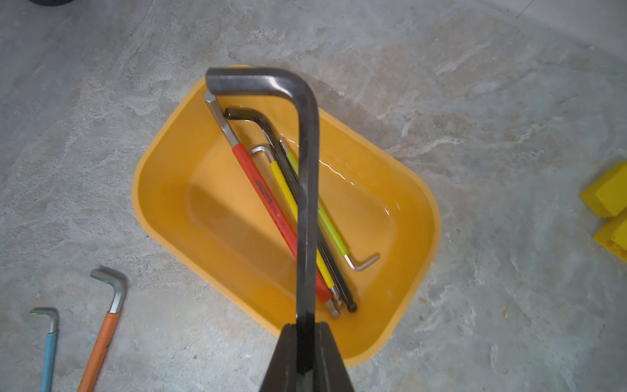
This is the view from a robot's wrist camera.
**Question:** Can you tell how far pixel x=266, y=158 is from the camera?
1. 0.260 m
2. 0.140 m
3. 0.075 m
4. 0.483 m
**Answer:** 1. 0.260 m

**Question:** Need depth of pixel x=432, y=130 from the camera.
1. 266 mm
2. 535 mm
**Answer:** 1. 266 mm

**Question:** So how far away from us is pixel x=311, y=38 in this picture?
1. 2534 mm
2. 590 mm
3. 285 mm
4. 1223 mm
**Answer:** 3. 285 mm

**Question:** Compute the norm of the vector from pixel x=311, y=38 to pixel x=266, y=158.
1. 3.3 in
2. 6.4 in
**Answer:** 2. 6.4 in

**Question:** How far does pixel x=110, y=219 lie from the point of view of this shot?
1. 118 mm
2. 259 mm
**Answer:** 2. 259 mm

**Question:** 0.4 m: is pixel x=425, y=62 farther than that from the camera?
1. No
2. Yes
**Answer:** 1. No

